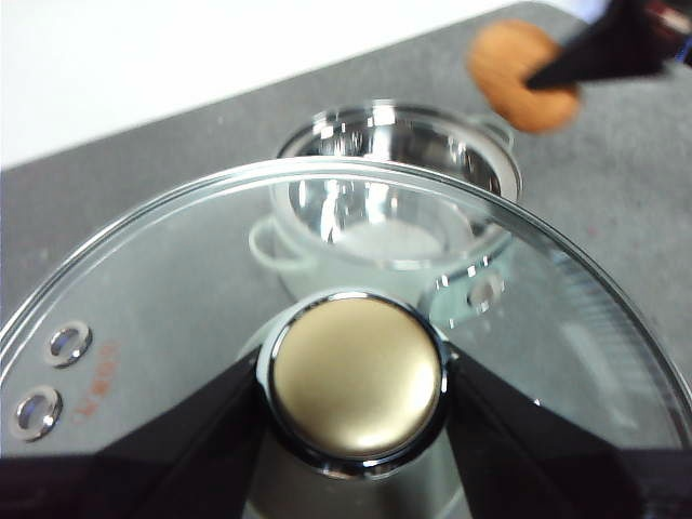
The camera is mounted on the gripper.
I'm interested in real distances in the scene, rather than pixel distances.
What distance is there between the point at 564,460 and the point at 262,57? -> Estimated: 0.811m.
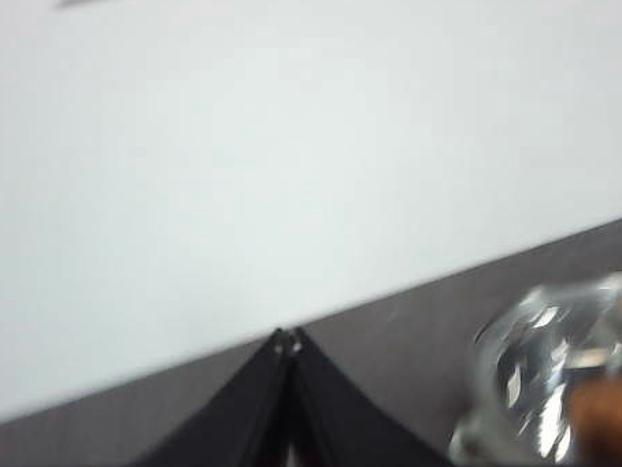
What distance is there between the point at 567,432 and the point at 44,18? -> Estimated: 0.660m.
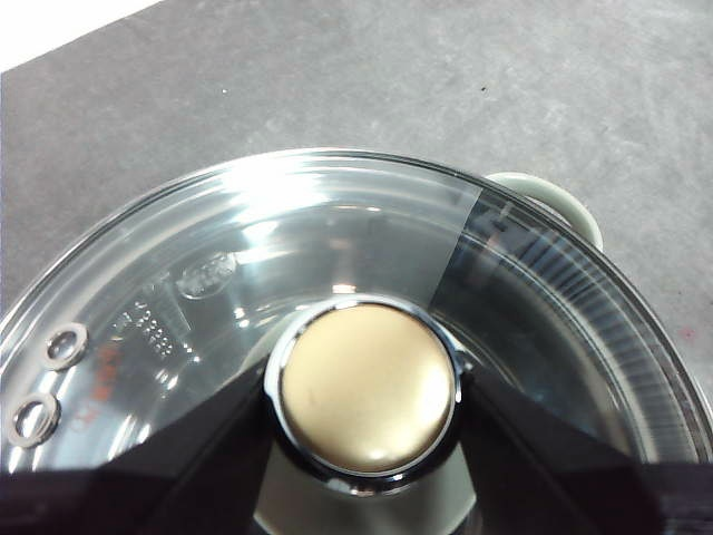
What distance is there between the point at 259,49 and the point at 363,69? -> Estimated: 0.096m.
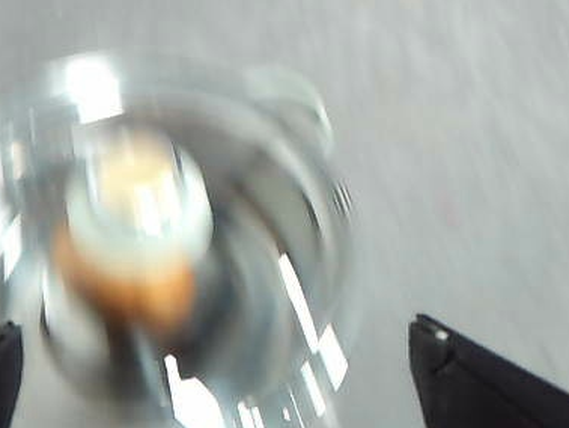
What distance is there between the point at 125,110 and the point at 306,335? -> Estimated: 0.180m.
